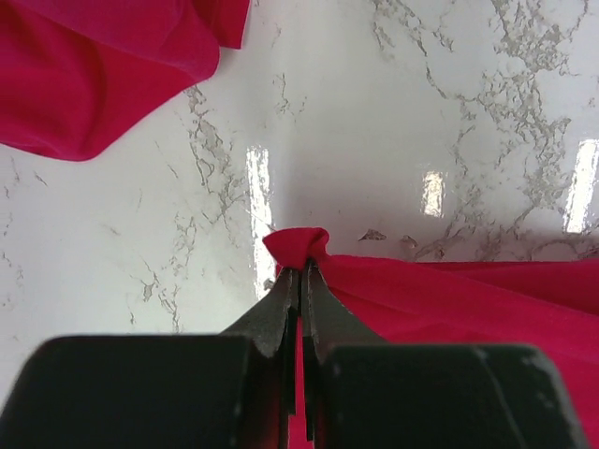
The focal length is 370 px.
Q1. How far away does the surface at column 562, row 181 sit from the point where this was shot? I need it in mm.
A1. 186 mm.

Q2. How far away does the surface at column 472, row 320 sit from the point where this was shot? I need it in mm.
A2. 168 mm.

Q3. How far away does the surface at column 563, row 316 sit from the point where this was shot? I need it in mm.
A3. 171 mm.

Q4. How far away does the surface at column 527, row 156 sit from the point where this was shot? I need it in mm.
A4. 183 mm.

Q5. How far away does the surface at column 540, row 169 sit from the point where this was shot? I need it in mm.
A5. 185 mm.

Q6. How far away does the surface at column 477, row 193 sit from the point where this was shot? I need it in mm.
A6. 189 mm.

